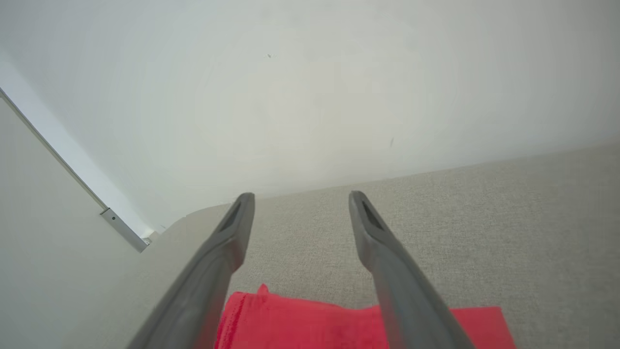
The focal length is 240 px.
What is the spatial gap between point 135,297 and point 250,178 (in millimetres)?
411

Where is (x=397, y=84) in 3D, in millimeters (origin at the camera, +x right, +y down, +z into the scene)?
(165, -203, 451)

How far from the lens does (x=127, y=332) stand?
314mm

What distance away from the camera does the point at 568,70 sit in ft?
1.162

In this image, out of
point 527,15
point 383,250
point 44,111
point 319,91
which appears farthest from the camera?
point 44,111

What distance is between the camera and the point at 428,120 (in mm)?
468

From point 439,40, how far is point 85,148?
1.243 metres

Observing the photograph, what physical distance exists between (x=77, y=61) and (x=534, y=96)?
1148 millimetres

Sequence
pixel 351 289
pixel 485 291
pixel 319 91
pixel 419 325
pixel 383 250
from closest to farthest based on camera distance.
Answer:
1. pixel 419 325
2. pixel 383 250
3. pixel 485 291
4. pixel 351 289
5. pixel 319 91

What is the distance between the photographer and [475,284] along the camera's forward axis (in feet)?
0.628

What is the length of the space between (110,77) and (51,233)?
0.546m

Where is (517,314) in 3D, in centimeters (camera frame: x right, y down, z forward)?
(14.6, 8.8, 16.3)

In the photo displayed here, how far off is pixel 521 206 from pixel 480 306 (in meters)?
0.129

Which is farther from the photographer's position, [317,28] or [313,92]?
[313,92]

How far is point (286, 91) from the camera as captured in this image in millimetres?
531

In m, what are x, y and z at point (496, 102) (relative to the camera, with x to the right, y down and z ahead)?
(0.329, -0.157, 0.413)

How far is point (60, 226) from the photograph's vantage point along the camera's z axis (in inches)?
30.58

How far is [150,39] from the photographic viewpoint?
22.41 inches

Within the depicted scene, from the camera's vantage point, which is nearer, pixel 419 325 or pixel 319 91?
pixel 419 325

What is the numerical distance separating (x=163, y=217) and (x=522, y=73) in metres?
1.213

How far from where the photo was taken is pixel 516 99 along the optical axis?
40.0cm

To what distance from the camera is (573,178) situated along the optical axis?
9.60 inches

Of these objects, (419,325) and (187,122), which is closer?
(419,325)
